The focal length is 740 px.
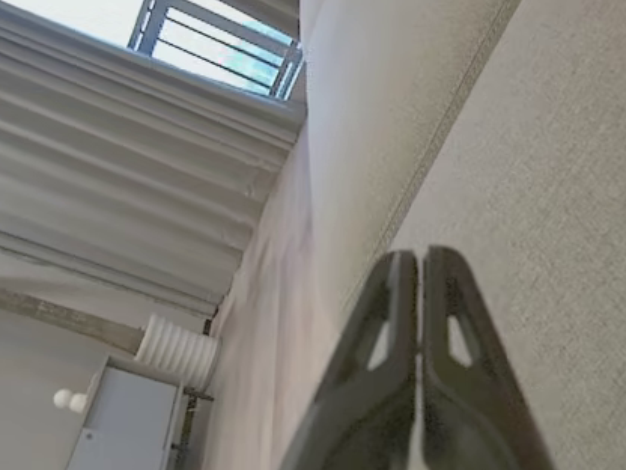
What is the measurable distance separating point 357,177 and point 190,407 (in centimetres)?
301.0

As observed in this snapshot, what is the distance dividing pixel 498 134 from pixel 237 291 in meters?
3.585

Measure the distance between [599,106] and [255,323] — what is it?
9.319 feet

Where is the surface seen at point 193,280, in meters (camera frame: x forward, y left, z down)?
(4.352, 0.667, 0.258)

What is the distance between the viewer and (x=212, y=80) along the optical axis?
388.1cm

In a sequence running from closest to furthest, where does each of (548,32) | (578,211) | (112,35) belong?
(578,211) < (548,32) < (112,35)

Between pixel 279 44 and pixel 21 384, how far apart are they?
2022mm

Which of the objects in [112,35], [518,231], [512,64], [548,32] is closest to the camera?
[518,231]

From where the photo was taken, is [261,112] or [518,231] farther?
[261,112]

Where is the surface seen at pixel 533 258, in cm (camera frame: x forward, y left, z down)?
(26.2, -8.0, 0.9)

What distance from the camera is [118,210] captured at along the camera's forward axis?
417.8 cm

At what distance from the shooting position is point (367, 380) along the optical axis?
0.079m

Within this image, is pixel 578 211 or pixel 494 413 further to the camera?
pixel 578 211

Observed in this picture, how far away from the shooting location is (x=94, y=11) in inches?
150.52

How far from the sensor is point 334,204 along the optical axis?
2.447 feet

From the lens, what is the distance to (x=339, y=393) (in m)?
0.078

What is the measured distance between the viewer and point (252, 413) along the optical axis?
2.484 metres

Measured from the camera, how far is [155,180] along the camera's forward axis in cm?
410.8

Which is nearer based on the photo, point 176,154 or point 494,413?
point 494,413

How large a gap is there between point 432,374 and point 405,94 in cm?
59.2

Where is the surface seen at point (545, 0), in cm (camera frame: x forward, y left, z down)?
(35.8, -11.7, -11.8)

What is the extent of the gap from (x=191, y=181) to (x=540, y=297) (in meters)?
3.942

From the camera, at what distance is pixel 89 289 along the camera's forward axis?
4125 millimetres
